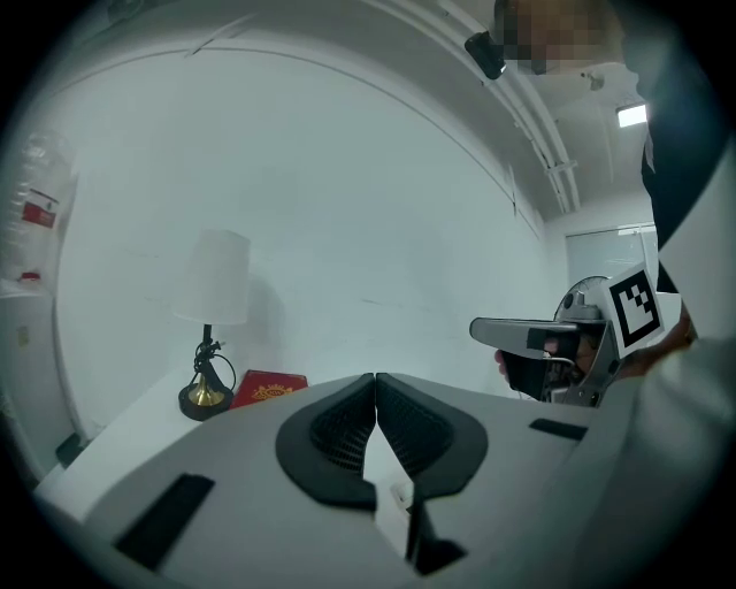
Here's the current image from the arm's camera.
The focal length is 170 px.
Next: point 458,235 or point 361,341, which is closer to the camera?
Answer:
That's point 361,341.
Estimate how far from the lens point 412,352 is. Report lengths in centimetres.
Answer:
It's about 66.3 centimetres away.
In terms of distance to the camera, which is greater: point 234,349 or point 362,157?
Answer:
The farther one is point 362,157.
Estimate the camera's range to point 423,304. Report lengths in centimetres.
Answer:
Roughly 68.9 centimetres.
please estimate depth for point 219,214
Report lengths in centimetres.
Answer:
That's 37.6 centimetres.
